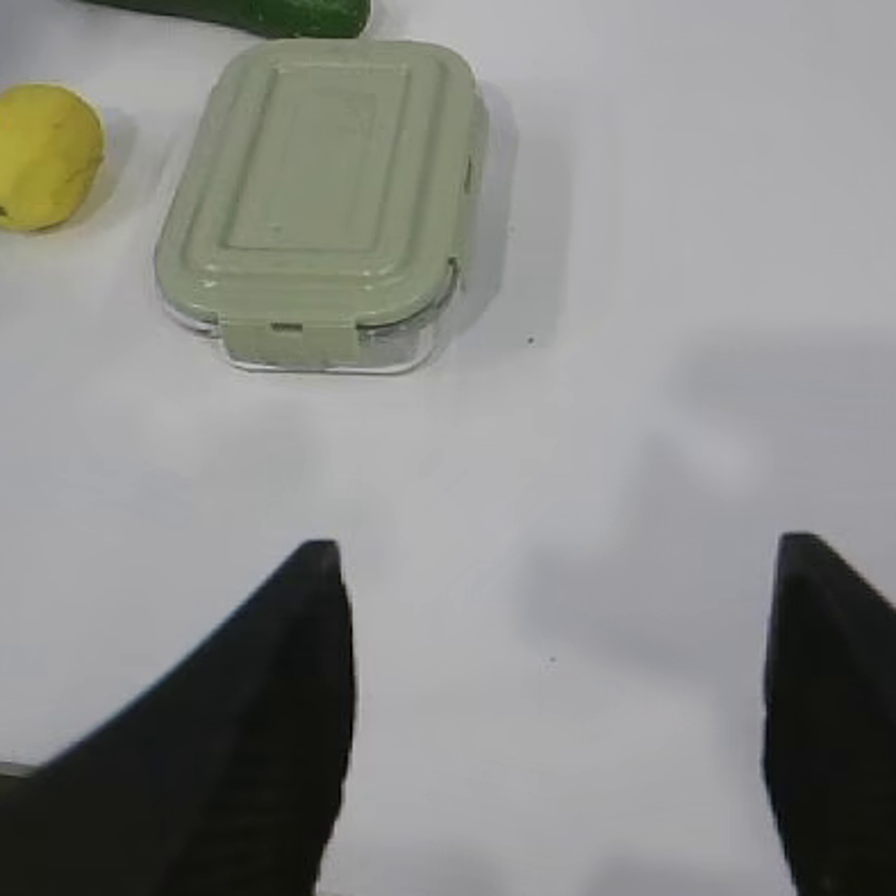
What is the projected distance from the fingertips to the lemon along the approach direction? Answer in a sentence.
The fingertips would draw even with the lemon after a forward move of 336 mm.
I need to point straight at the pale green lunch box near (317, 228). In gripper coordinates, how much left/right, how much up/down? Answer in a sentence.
The in-plane displacement from the gripper axis to the pale green lunch box near (317, 228) amounts to 75 mm left and 37 mm down.
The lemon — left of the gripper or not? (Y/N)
Y
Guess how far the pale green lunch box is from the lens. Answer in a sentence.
The range from the camera to the pale green lunch box is 379 mm.
